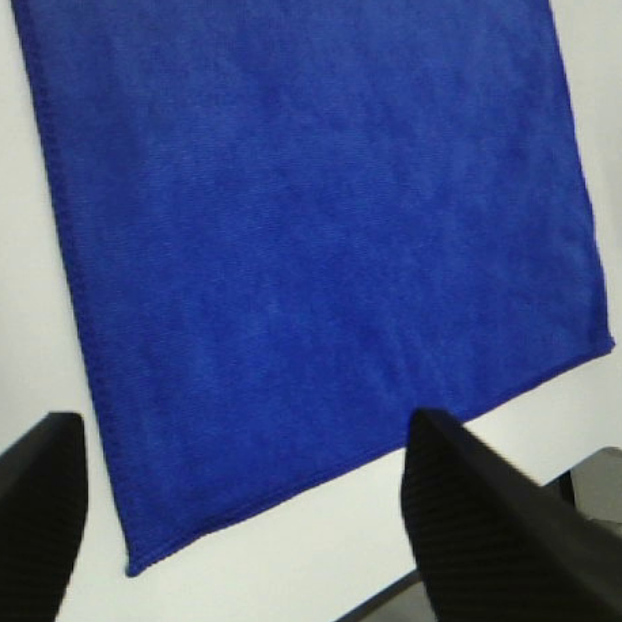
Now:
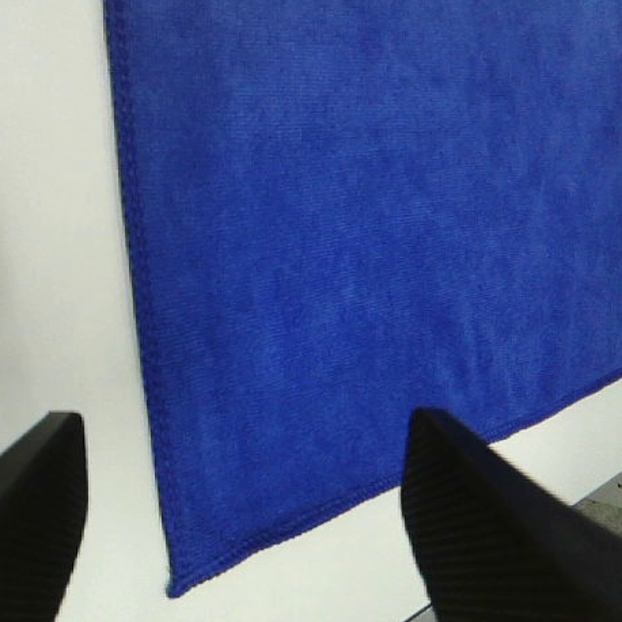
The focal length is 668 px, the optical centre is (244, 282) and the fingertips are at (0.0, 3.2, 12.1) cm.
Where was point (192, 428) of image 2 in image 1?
[136, 429]
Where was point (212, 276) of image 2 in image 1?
[144, 301]
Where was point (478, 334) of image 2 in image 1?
[404, 340]
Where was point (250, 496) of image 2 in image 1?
[196, 487]
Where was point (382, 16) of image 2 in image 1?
[278, 77]
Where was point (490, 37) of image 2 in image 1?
[384, 84]
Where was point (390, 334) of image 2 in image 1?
[317, 343]
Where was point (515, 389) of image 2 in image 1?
[448, 387]
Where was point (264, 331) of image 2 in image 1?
[196, 345]
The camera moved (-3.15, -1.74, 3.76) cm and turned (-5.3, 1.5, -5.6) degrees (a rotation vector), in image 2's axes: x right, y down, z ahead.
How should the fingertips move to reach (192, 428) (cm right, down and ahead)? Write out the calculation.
In image 1: (136, 429)
Lens distortion: small
Without the rotation = (136, 429) rotated by (5.3, -1.5, 5.6) degrees = (109, 354)
Parallax in x = 109 - 192 = -83 px
Pixels from centre = 109 - 244 = -135 px
Depth = (focal length * move right - pixels from centre * move ahead) / parallax = (668 * (-3.15) - (-135) * 3.76) / (-83) = (-2104.2 - (-507.6)) / (-83) = -1596.6 / (-83) = 19.2 cm
Right of the camera = (x - centre x) * depth / focal length = (192 - 244) * 19.2 / 668 = -1.5 cm
Down from the camera = (y - centre y) * depth / focal length = (428 - 282) * 19.2 / 668 = 4.2 cm
Offset = (right, down, depth) - fingertips = (-1.5, 4.2, 19.2) - (0.0, 3.2, 12.1) = (-1.5, 1.0, 7.1) cm
Between the fingers? no
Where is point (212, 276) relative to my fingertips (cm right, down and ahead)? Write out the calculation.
In image 1: (144, 301)
Lens distortion: small
Without the rotation = (144, 301) rotated by (5.3, -1.5, 5.6) degrees = (127, 228)
Parallax in x = 127 - 212 = -85 px
Pixels from centre = 127 - 244 = -117 px
Depth = (focal length * move right - pixels from centre * move ahead) / parallax = (668 * (-3.15) - (-117) * 3.76) / (-85) = (-2104.2 - (-439.92)) / (-85) = -1664.28 / (-85) = 19.6 cm
Right of the camera = (x - centre x) * depth / focal length = (212 - 244) * 19.6 / 668 = -0.9 cm
Down from the camera = (y - centre y) * depth / focal length = (276 - 282) * 19.6 / 668 = -0.2 cm
Offset = (right, down, depth) - fingertips = (-0.9, -0.2, 19.6) - (0.0, 3.2, 12.1) = (-0.9, -3.4, 7.5) cm
Between the fingers? no
